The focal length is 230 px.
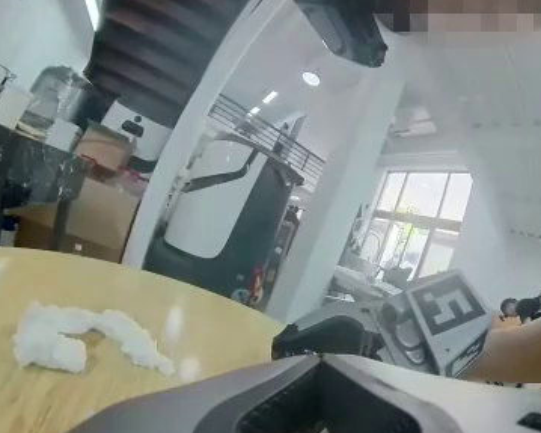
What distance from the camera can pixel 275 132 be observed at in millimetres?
7068

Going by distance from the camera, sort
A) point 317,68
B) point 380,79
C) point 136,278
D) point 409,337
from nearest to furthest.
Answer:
point 409,337
point 136,278
point 380,79
point 317,68

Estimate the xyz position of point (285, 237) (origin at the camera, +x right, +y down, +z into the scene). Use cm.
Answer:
(12.5, 17.9, 193.9)

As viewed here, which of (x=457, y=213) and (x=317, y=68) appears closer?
(x=457, y=213)

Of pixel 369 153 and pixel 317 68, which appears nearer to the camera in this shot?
pixel 369 153

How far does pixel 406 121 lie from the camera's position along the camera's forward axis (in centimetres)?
540.5

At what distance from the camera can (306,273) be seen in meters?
1.211

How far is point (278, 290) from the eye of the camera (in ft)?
4.444

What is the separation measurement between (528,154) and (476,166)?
0.691m

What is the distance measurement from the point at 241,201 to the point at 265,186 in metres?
0.190

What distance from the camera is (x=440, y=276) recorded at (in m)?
0.171

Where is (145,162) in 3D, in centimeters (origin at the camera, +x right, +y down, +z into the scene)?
(-92.7, -40.2, 164.5)

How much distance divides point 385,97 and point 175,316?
1.618 metres

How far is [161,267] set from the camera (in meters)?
1.352

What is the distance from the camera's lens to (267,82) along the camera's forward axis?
5.975m

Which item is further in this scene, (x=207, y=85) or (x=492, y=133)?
(x=492, y=133)

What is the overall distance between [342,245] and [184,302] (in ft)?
3.579

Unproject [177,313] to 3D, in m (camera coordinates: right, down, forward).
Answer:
(-0.140, 0.136, 0.315)

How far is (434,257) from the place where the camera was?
4726mm

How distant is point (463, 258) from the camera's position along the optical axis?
4061 mm

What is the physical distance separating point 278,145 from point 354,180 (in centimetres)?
600.1

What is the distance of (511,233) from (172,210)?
20.245ft

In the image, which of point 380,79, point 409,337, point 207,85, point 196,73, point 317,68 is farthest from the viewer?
point 317,68
